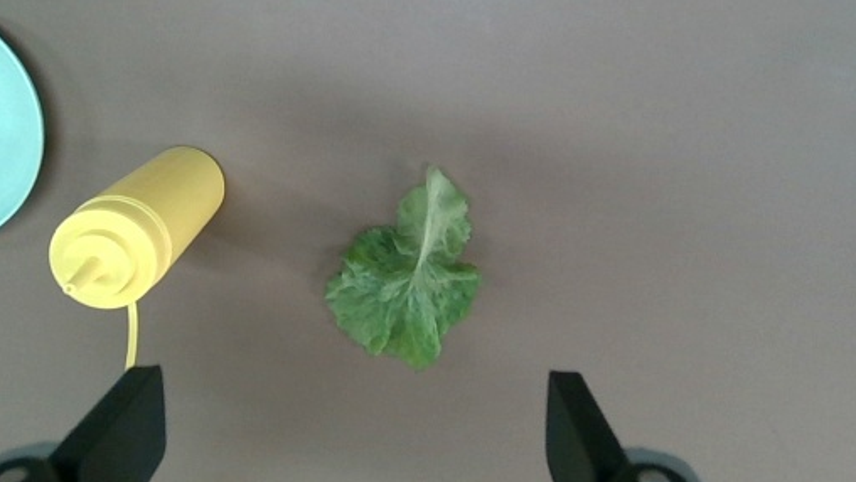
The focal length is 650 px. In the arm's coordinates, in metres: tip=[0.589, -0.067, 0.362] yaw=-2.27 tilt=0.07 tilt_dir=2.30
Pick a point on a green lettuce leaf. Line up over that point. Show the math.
Green lettuce leaf: at (398, 292)
Going straight down, the gripper lands at: (390, 140)
Error right in the picture ≈ 0.004 m
Error up in the picture ≈ -0.122 m
Picture right, in the arm's axes = (cos(yaw), sin(yaw)) = (cos(-2.27), sin(-2.27)) = (-0.644, -0.765)
Picture up, in the arm's axes = (-sin(yaw), cos(yaw)) = (0.765, -0.644)
Move = error right × picture right + error up × picture up = 0.004 × (-0.644, -0.765) + (-0.122) × (0.765, -0.644) = (-0.096, 0.076) m
Goal = tip + move = (0.589, -0.067) + (-0.096, 0.076) = (0.493, 0.009) m
Length of the move = √((-0.096)² + 0.076²) = 0.122 m
Lined up before moving (within 0.02 m)? 0.122 ≥ 0.02, so no
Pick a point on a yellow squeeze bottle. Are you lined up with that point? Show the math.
Yellow squeeze bottle: at (118, 245)
Going straight down, the gripper lands at: (390, 140)
Error right in the picture ≈ -0.150 m
Error up in the picture ≈ -0.028 m
Picture right, in the arm's axes = (cos(yaw), sin(yaw)) = (cos(-2.27), sin(-2.27)) = (-0.644, -0.765)
Picture up, in the arm's axes = (-sin(yaw), cos(yaw)) = (0.765, -0.644)
Move = error right × picture right + error up × picture up = -0.150 × (-0.644, -0.765) + (-0.028) × (0.765, -0.644) = (0.075, 0.133) m
Goal = tip + move = (0.589, -0.067) + (0.075, 0.133) = (0.664, 0.066) m
Length of the move = √(0.075² + 0.133²) = 0.153 m
Lined up (within 0.02 m)? 0.153 ≥ 0.02, so no
